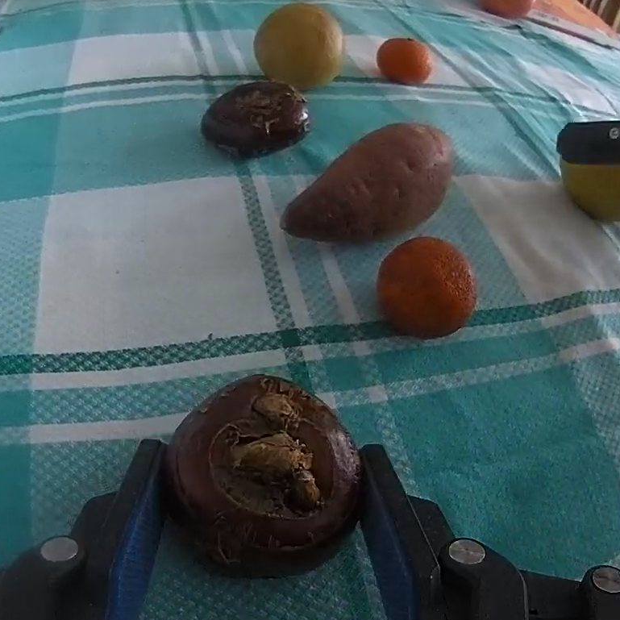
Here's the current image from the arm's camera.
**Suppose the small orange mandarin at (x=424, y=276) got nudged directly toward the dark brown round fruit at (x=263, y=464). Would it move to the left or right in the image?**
Left

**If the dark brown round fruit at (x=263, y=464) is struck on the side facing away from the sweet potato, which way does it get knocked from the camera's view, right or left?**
Right

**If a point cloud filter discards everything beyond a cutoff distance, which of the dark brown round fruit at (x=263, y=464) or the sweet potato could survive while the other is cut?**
The dark brown round fruit

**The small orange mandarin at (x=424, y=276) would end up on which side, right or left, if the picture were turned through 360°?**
Right

